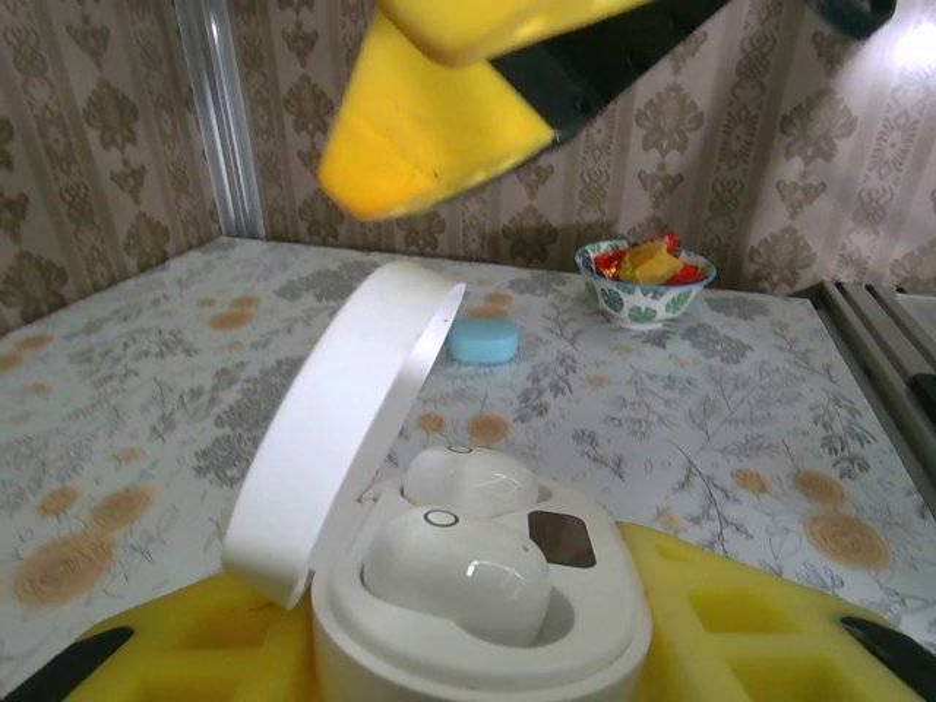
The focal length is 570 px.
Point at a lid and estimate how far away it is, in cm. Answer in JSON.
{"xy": [342, 413], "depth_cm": 6.0}
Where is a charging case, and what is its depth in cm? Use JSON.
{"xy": [310, 512], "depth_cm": 5.8}
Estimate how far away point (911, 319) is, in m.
0.530
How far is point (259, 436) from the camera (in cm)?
37.3
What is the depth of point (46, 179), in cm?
53.1
